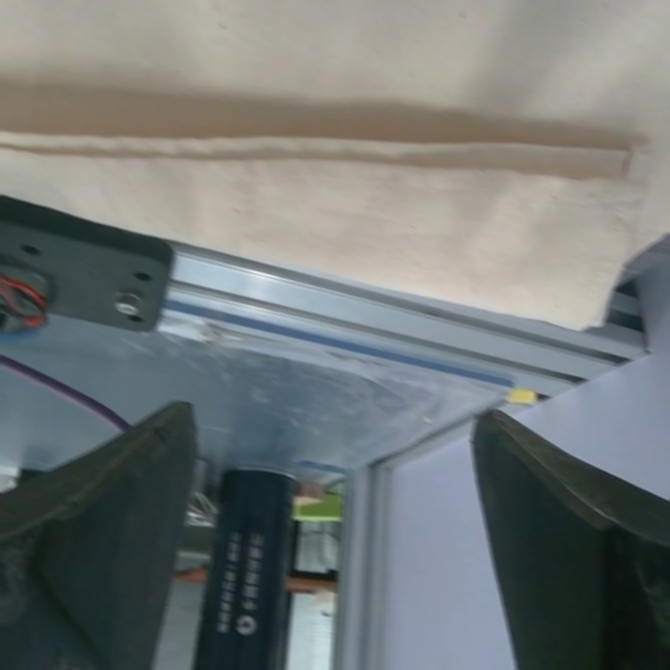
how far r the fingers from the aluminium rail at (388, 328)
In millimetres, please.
134 mm
